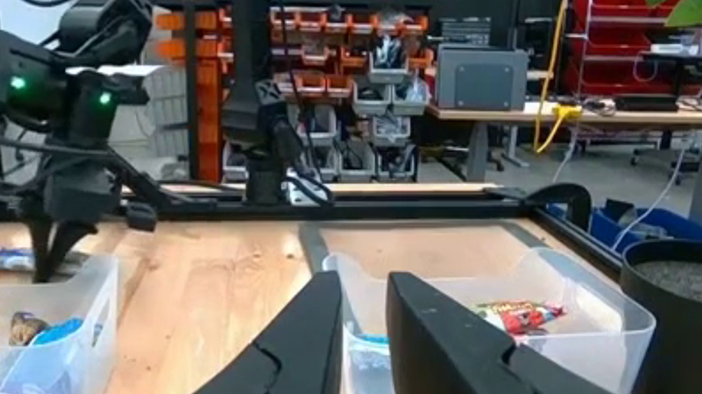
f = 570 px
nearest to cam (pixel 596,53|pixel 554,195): pixel 554,195
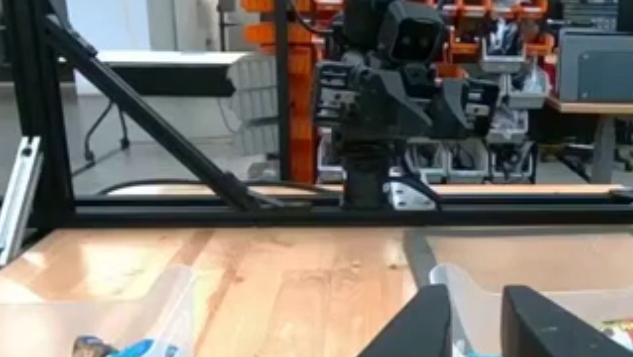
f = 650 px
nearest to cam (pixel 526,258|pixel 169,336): pixel 169,336
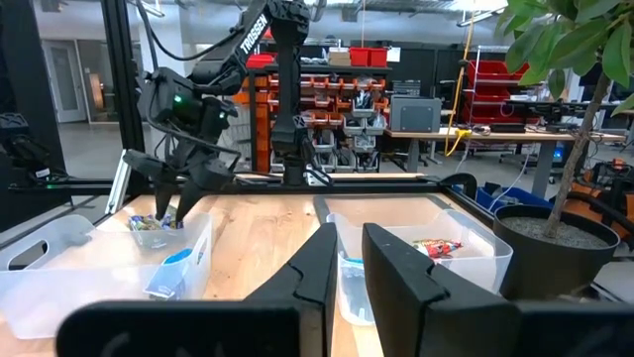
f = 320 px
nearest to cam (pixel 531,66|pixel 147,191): pixel 531,66
